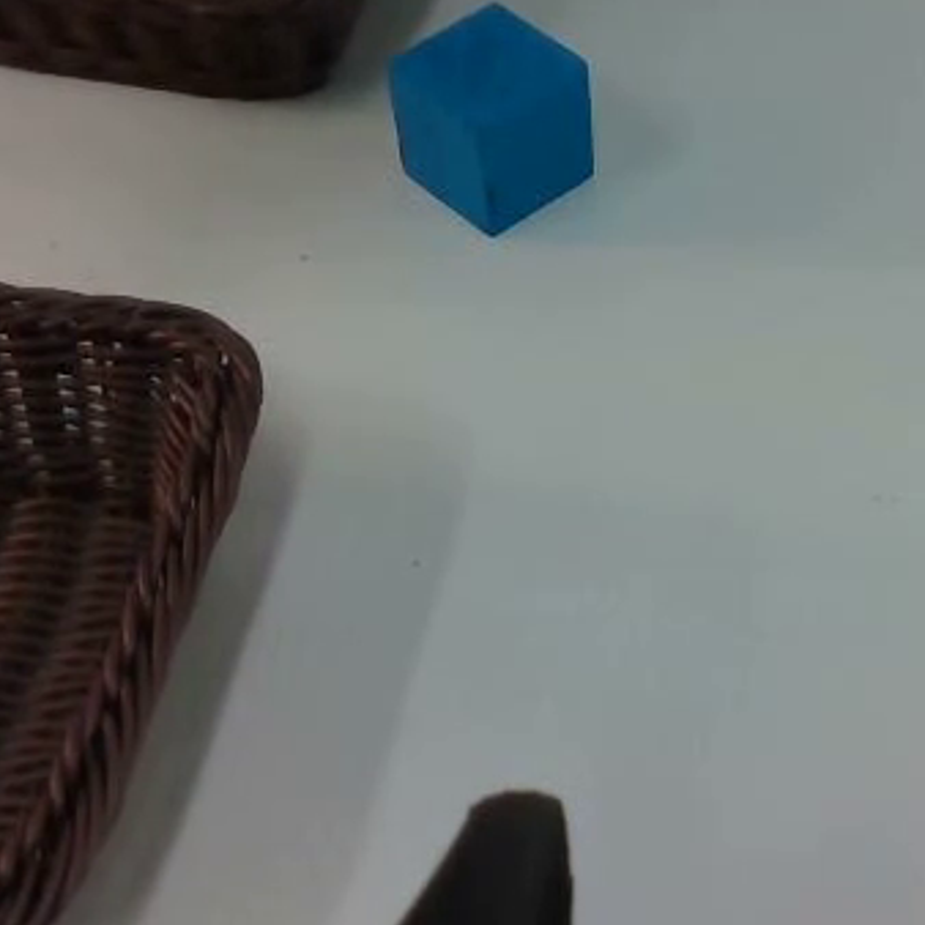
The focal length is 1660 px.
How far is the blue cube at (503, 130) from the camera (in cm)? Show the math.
Physical span ≈ 6.6 cm
Edge pixels: (444, 32), (547, 203)
Span in the image = √((547 − 444)² + (203 − 32)²) = 200 px
Depth = focal length × physical span ÷ span in the image = 1660 × 6.6 ÷ 200 = 54.8 cm
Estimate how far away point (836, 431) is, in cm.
51.2
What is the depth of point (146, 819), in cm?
42.9
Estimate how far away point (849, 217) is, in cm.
57.6
